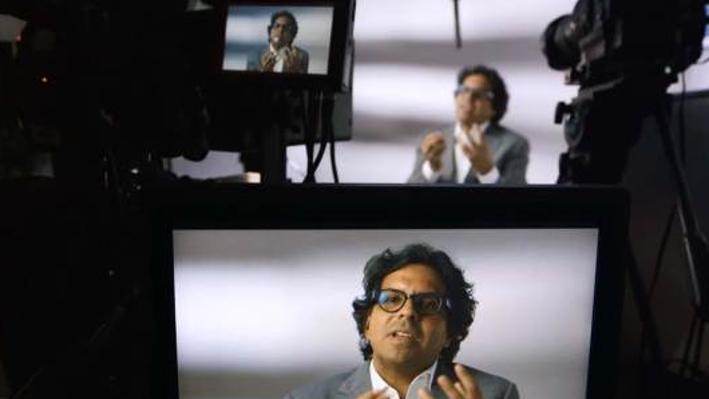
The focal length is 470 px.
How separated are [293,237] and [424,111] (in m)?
2.23

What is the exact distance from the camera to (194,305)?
444 mm

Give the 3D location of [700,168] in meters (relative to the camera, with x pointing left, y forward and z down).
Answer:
(-0.90, 1.23, -0.08)

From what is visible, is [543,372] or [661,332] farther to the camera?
[661,332]

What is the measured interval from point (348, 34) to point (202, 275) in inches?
14.2

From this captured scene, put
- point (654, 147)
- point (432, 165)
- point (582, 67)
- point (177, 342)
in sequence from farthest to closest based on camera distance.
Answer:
1. point (432, 165)
2. point (654, 147)
3. point (582, 67)
4. point (177, 342)

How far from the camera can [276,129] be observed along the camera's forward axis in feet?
2.59

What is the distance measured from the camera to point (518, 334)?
477 millimetres

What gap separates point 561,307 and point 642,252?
1034 mm

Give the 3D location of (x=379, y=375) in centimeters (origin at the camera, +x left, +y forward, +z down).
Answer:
(-2, 47, 18)

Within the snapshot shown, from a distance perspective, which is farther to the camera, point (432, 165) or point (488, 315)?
point (432, 165)

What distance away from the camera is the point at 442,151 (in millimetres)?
1954

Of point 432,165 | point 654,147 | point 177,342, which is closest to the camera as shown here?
point 177,342

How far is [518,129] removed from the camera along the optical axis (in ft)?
7.94

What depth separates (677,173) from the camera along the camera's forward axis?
0.79m

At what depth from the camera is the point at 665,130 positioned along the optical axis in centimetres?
83

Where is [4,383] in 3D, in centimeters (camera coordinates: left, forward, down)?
(91, 121, 48)

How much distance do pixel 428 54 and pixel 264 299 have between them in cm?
234

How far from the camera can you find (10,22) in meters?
1.71

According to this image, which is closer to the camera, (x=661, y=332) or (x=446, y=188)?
(x=446, y=188)

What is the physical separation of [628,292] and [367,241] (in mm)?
1244

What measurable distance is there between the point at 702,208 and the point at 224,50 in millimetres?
1233

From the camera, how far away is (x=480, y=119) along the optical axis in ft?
6.55
